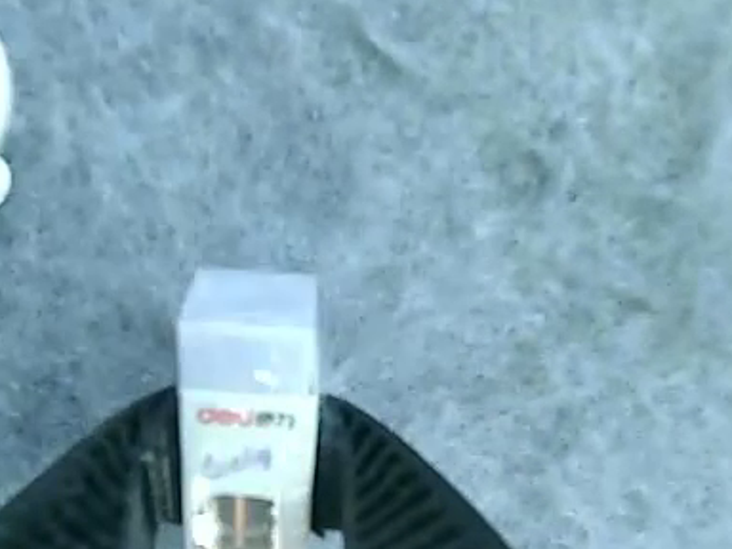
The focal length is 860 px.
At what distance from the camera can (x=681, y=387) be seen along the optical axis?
0.653 ft

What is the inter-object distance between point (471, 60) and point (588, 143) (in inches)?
1.18

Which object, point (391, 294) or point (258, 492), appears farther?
point (391, 294)

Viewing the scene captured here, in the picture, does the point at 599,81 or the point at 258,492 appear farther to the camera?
the point at 599,81

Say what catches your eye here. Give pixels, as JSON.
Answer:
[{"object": "clear plastic case", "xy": [248, 342]}]

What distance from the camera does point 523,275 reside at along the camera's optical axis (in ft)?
0.62

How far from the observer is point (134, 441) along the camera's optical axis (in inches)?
4.53

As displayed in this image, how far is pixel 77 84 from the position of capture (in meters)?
0.17

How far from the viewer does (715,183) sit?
0.610 feet

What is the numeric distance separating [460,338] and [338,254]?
33 mm

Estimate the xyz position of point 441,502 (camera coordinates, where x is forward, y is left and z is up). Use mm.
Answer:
(107, -9, -28)

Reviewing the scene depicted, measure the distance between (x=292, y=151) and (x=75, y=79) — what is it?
47mm

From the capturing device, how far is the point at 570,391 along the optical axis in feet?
0.65

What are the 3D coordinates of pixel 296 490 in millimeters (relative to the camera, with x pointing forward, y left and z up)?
(120, 10, -30)

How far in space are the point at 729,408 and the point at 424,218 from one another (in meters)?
0.08

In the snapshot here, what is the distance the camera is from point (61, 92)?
0.17m

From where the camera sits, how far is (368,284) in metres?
0.19
